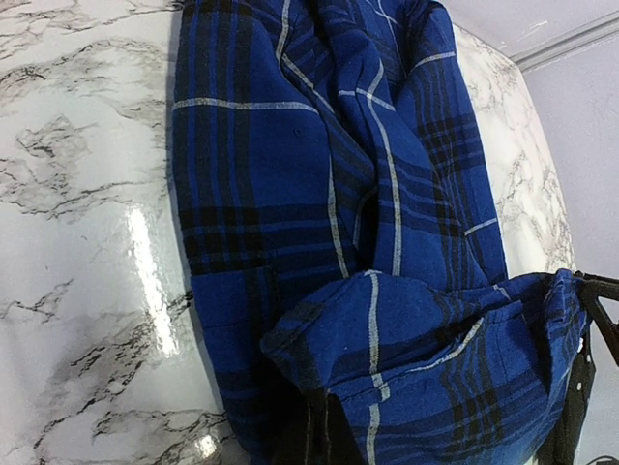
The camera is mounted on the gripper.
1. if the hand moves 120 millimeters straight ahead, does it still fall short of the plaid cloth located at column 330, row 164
nope
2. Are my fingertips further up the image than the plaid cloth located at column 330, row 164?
nope
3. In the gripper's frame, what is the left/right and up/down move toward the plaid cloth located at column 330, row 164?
5 millimeters to the right, then 59 millimeters up
